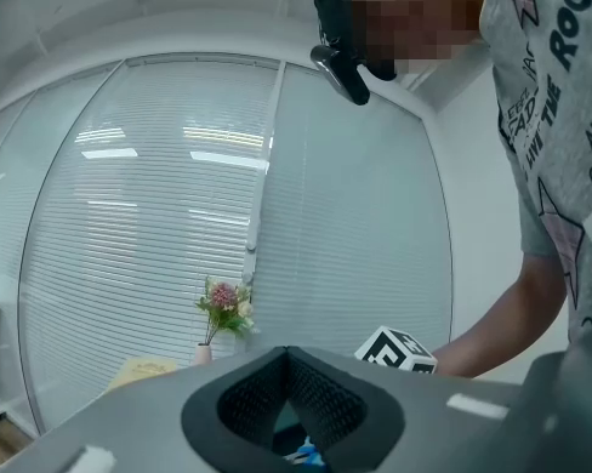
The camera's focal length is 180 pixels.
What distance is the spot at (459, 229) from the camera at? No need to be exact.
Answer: 38in.
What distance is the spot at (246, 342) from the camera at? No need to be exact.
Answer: 21in.
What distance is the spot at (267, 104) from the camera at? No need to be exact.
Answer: 31in.
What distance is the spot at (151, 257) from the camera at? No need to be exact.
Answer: 20in.
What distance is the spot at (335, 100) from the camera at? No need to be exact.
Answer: 37in.
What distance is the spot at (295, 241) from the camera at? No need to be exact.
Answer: 26in.
